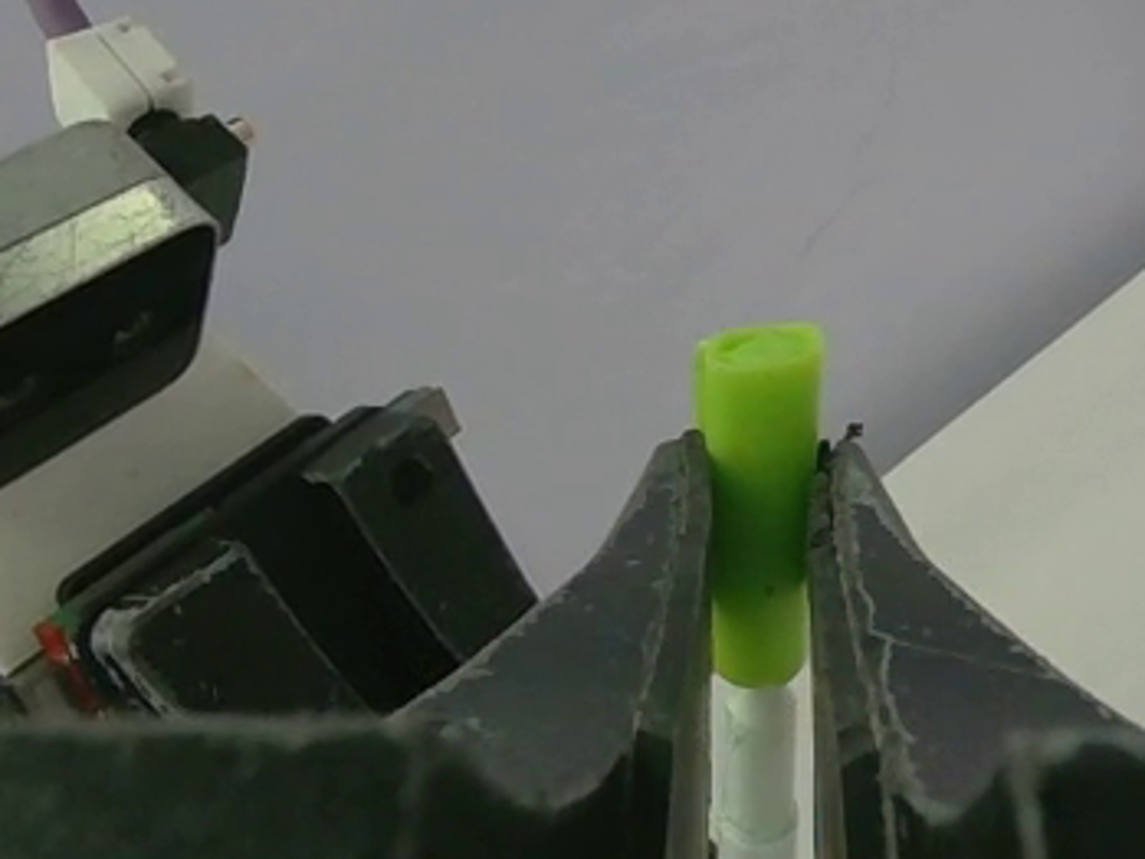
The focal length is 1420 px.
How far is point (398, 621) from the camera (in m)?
0.22
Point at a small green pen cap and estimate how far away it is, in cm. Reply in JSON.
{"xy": [752, 365], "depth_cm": 13.4}
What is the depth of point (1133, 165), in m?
0.96
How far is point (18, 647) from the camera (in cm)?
19.9
